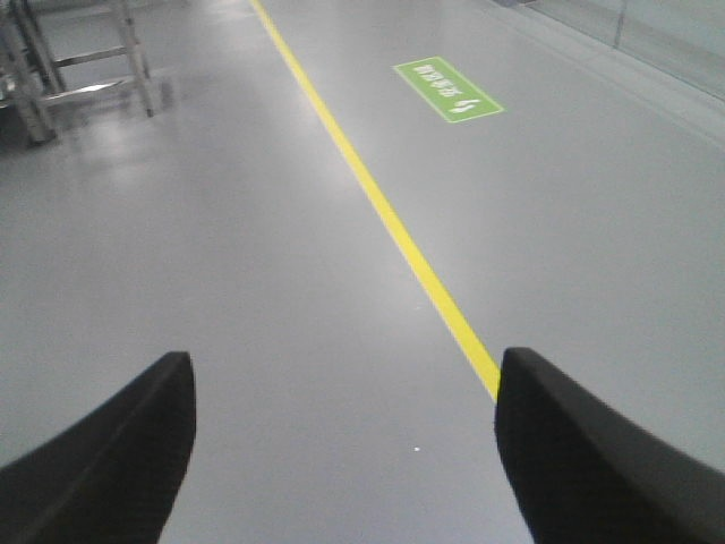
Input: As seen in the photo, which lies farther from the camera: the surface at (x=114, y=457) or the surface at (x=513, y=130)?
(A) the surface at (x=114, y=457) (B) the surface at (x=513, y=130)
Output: B
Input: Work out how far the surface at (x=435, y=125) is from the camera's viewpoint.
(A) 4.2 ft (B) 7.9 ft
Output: B
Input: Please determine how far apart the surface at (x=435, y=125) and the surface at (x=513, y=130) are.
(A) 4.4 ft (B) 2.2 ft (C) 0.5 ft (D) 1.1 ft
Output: D
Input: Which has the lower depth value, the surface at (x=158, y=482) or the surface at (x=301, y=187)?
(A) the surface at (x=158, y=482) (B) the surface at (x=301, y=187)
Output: A
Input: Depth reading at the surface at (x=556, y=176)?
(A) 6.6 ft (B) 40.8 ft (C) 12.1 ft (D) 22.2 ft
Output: A
